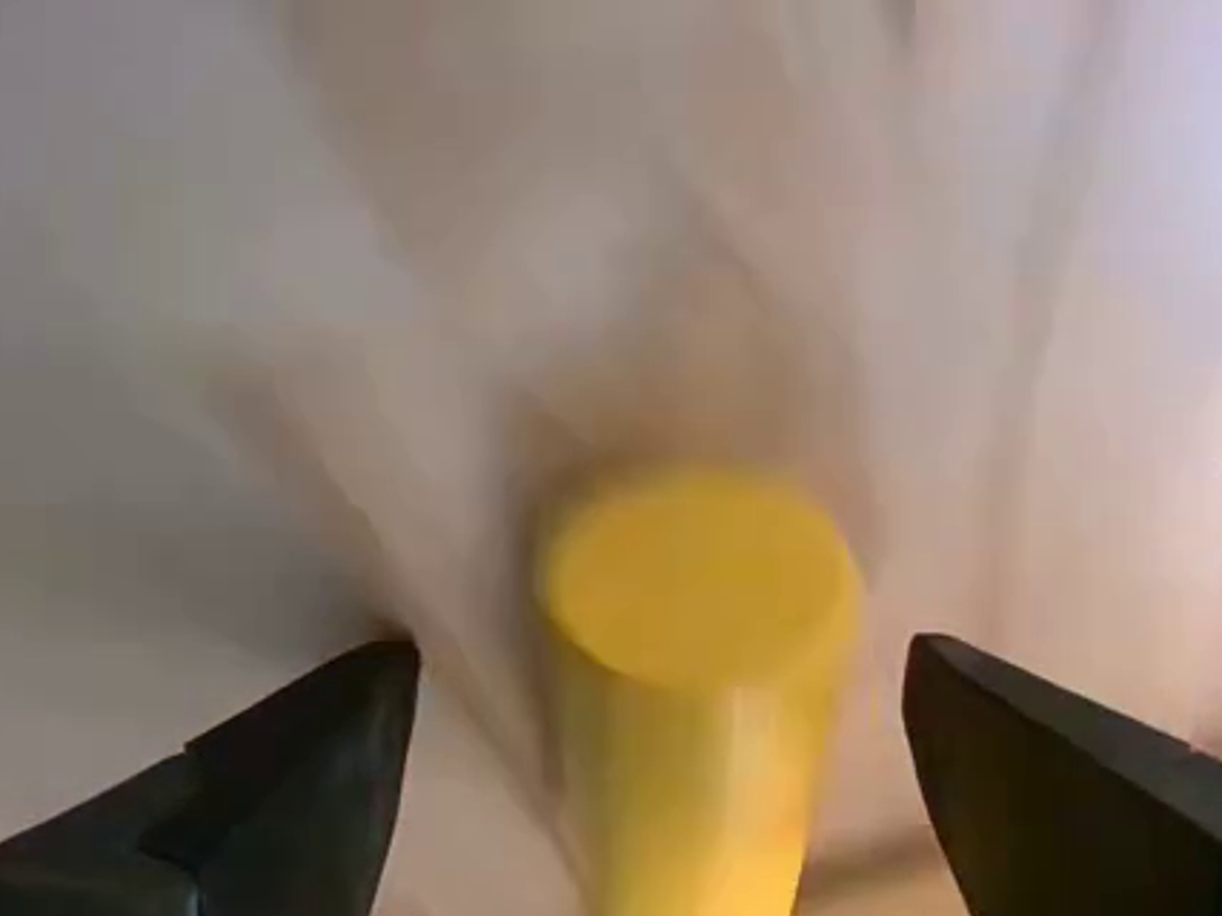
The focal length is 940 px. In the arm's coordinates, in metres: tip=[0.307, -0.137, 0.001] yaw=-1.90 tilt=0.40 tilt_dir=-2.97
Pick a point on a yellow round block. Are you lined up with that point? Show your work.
Yellow round block: pixel (693, 728)
Going straight down, the gripper lands at: (651, 678)
Gap right in the image ~ -0.001 m
Gap up in the image ~ 0.011 m (as if seen from straight overhead; perspective puts the point's pixel below the landing spot)
Image right, in the arm's axes = (cos(yaw), sin(yaw)) = (cos(-1.90), sin(-1.90)) = (-0.323, -0.946)
Image up, in the arm's axes = (-sin(yaw), cos(yaw)) = (0.946, -0.323)
Move = gap right * image right + gap up * image up = -0.001 * (-0.323, -0.946) + 0.011 * (0.946, -0.323) = (0.011, -0.003) m
New position = tip + move = (0.307, -0.137) + (0.011, -0.003) = (0.318, -0.140) m
Distance to move = sqrt(0.011**2 + (-0.003)**2) = 0.011 m
Lined up (within 0.02 m)? 0.011 < 0.02, so yes
